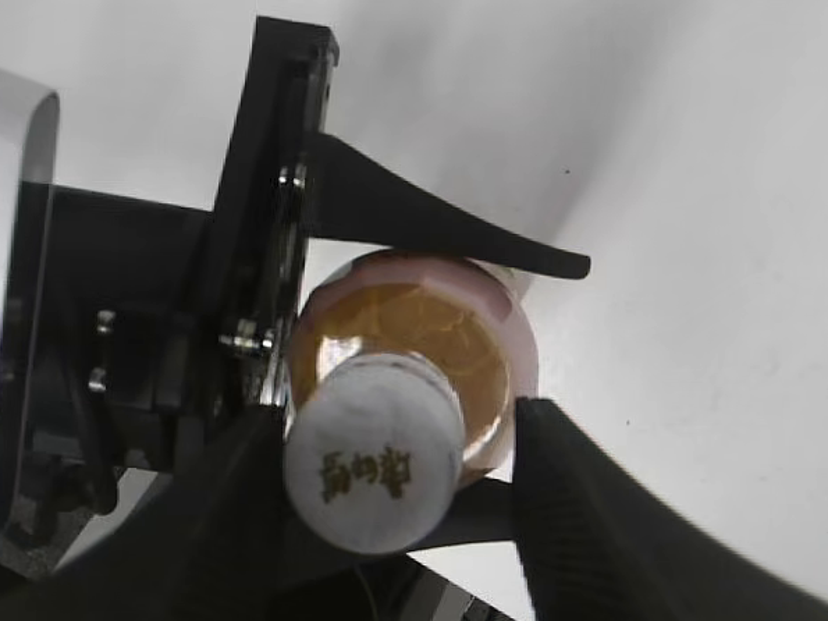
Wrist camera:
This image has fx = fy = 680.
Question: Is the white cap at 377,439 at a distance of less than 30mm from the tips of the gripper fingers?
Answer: yes

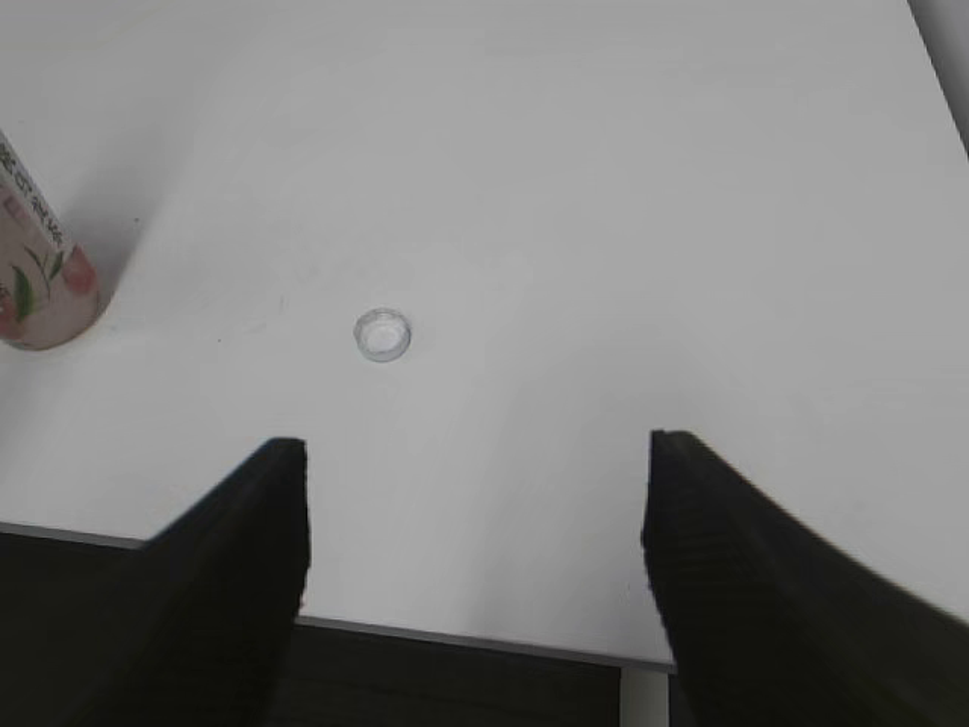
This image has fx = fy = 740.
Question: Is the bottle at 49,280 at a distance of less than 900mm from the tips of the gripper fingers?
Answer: yes

